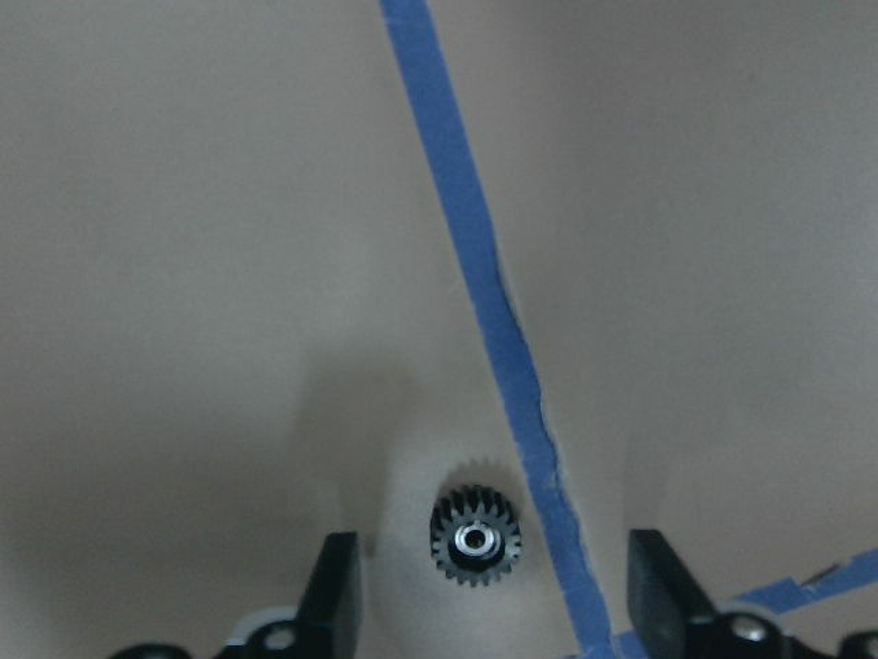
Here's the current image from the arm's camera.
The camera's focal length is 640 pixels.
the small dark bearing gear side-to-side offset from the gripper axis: left by 0.5cm
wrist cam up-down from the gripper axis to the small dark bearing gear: up by 1.1cm
